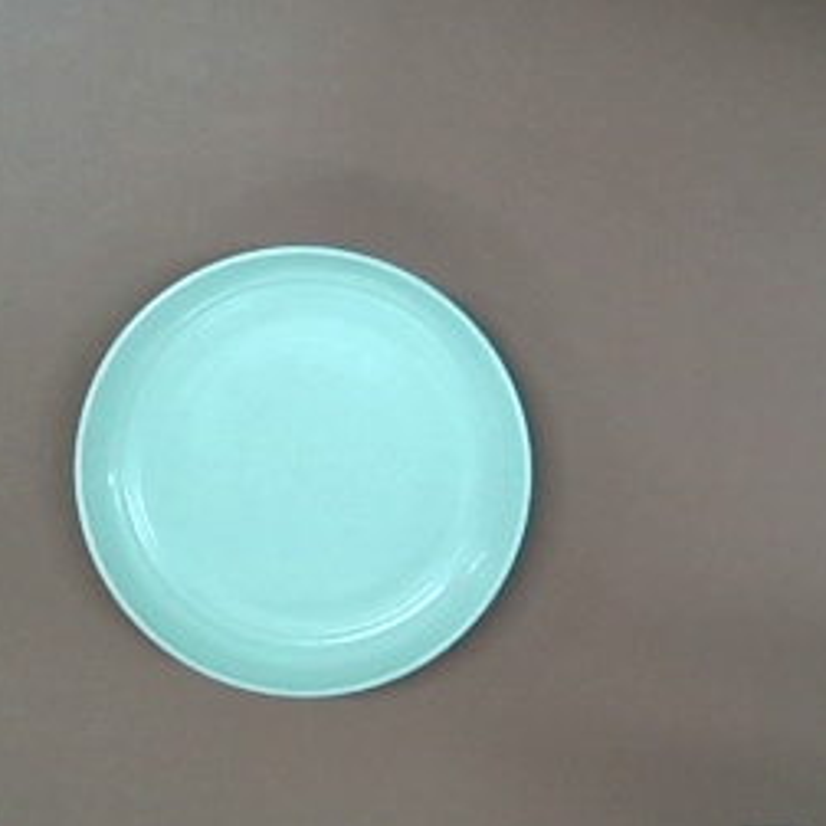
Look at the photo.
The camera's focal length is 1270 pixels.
<question>Could a parallel gripper set to 0.12 m close around the green plate at (299, 431)?
A. No B. Yes</question>
<answer>A</answer>
